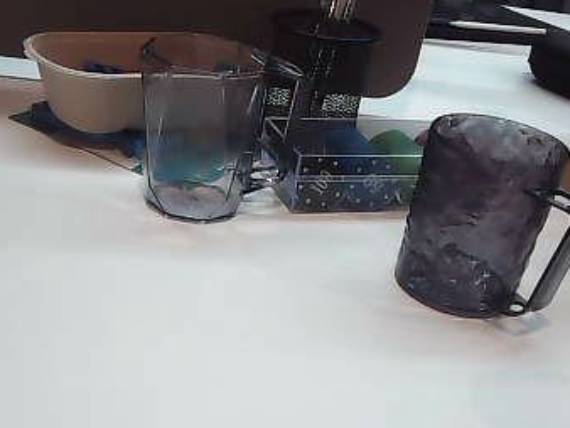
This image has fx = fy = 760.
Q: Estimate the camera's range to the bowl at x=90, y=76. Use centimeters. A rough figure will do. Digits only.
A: 53
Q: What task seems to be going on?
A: Possibly handling cups on a table
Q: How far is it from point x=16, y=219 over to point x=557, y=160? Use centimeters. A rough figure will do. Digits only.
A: 31
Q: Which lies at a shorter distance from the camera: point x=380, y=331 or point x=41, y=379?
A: point x=41, y=379
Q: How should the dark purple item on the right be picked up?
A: Grip it gently by its handle or around its sides, keeping it upright.
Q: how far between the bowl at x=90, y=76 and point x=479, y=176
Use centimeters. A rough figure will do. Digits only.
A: 27
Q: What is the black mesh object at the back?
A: A pen holder
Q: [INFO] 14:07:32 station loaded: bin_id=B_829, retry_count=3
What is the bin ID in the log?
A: The bin ID in the log is B_829.
